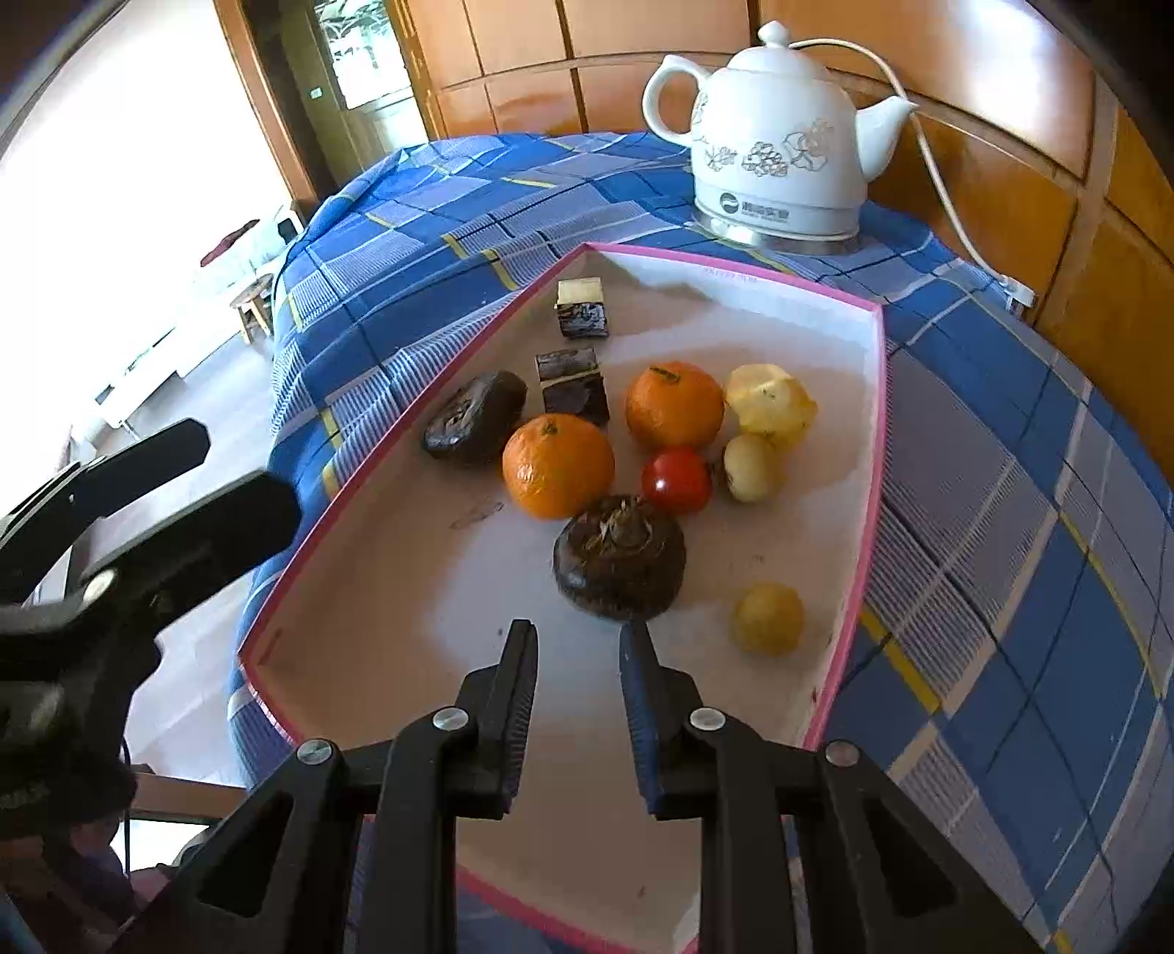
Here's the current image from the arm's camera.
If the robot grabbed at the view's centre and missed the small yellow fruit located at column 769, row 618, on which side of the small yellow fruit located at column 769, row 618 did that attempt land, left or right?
Left

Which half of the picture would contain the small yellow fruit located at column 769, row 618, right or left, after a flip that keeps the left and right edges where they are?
Right

